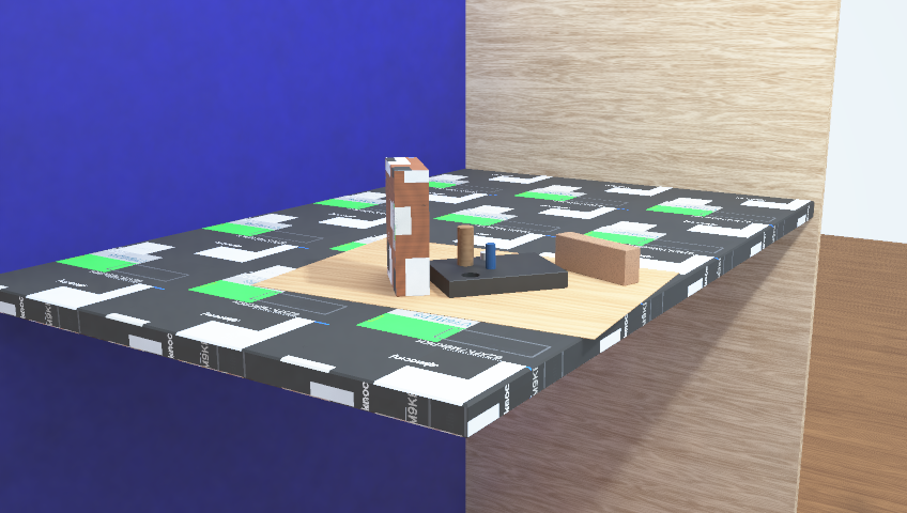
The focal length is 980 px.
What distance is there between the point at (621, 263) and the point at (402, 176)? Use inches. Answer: 10.7 inches
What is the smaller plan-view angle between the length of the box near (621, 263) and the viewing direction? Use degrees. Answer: 38 degrees
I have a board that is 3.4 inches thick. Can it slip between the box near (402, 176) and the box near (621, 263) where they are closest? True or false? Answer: True
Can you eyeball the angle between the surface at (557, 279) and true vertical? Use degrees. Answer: 0 degrees
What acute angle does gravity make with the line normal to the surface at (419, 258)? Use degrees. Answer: 90 degrees
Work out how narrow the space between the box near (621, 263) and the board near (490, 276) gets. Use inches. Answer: 0.9 inches
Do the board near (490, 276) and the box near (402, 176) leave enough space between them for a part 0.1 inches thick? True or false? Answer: True
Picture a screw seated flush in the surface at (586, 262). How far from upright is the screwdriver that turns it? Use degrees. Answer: 90 degrees
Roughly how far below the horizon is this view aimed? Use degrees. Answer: 13 degrees
